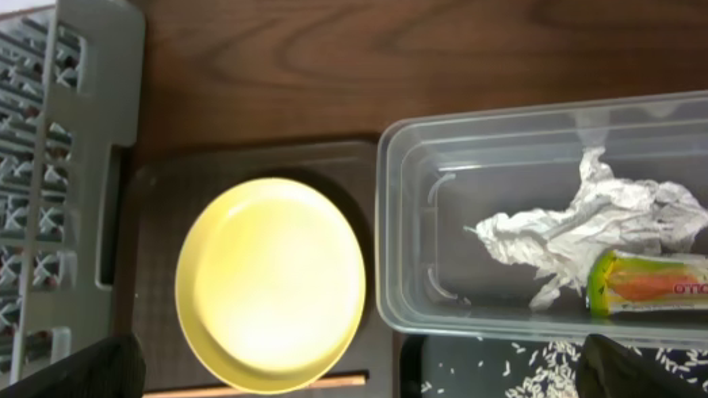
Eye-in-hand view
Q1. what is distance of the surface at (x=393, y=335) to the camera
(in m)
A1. 0.359

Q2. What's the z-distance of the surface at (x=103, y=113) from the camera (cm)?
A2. 44.7

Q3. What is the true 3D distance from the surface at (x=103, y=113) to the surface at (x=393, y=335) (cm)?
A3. 36.1

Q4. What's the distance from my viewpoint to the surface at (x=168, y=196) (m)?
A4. 0.454

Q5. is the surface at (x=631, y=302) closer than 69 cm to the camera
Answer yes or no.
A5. yes

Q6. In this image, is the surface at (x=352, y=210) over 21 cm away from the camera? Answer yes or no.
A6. yes

